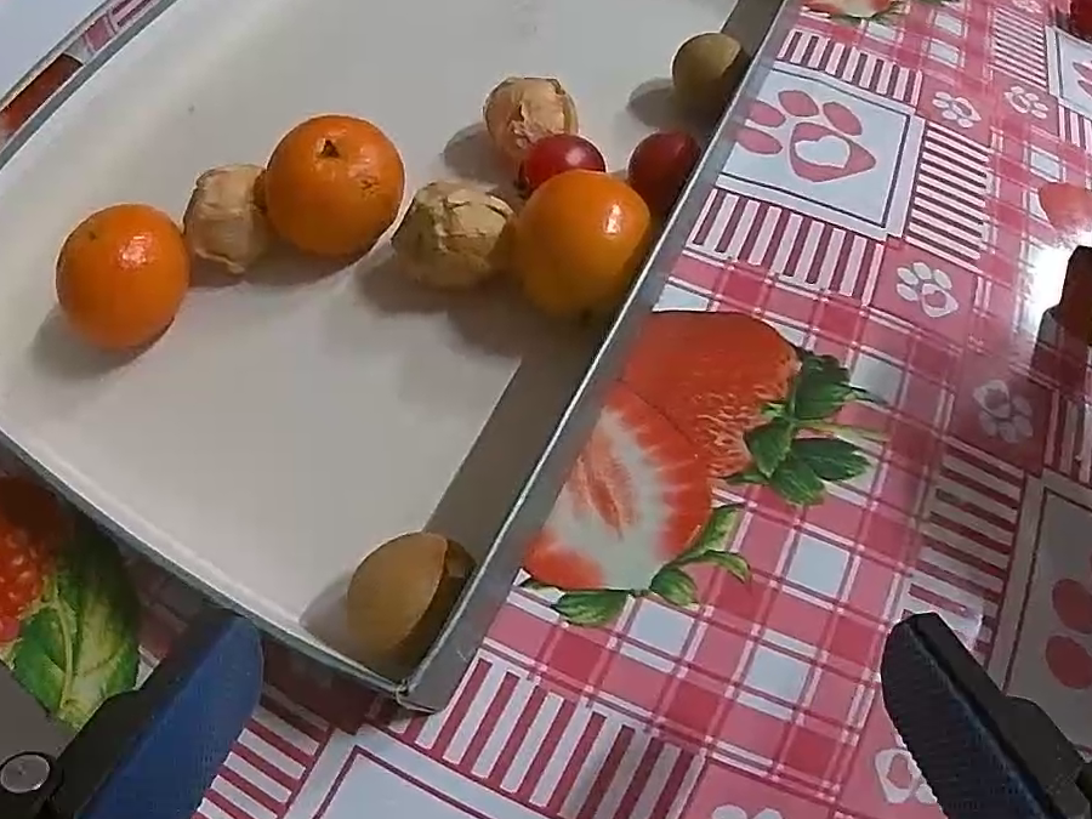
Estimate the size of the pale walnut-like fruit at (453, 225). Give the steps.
True size ≈ 2.6 cm
Opposite edges: (438, 288), (464, 183)
Size in the image = √((464 − 438)² + (288 − 183)²) = 108 px
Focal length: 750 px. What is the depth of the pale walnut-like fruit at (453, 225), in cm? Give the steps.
Depth = focal length × true size ÷ size in the image = 750 × 2.6 ÷ 108 = 18.1 cm
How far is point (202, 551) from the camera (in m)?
0.160
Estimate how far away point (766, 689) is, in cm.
14.6
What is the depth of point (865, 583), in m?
0.156
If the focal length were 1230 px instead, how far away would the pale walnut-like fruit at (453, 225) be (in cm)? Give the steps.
Depth = focal length × true size ÷ size in the image = 1230 × 2.6 ÷ 108 = 29.6 cm
